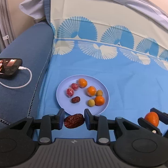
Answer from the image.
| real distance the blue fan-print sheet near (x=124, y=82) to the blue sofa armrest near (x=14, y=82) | 46.1 centimeters. |
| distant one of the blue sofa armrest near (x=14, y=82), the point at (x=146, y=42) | The point at (x=146, y=42). |
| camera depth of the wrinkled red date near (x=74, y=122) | 13.2 centimeters. |
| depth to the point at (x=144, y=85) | 47.5 centimeters. |
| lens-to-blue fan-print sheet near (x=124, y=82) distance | 47.0 centimeters. |
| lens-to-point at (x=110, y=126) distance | 9.6 centimeters. |
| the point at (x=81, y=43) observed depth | 63.3 centimeters. |
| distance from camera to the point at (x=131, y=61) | 60.0 centimeters. |
